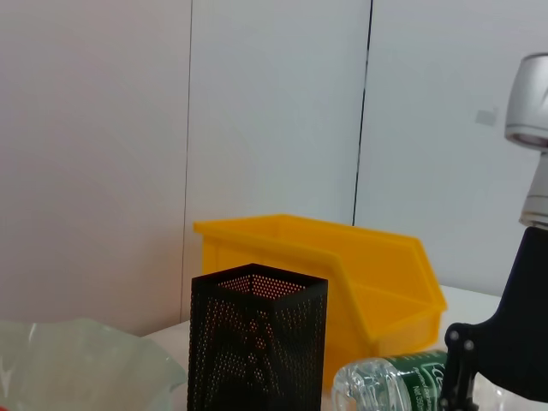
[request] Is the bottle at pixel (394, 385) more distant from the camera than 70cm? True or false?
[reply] False.
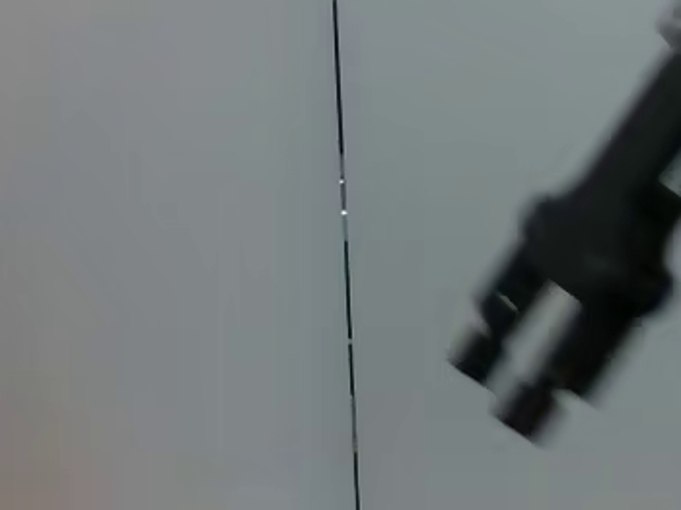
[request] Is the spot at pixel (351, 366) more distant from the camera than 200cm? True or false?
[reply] False.
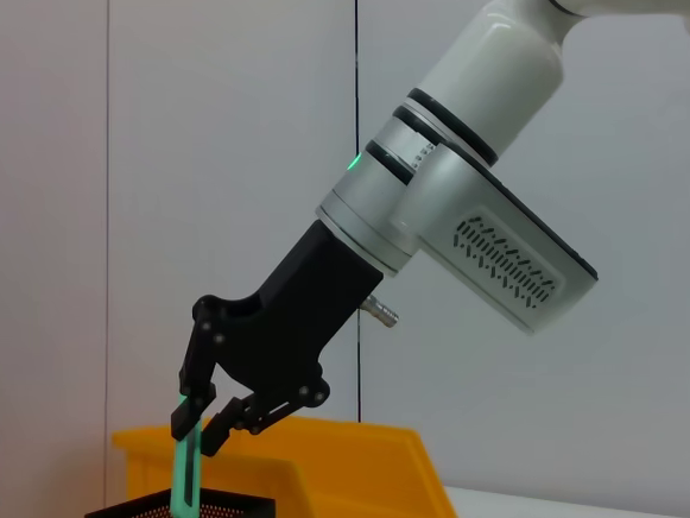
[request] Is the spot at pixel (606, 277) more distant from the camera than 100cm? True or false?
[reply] False.
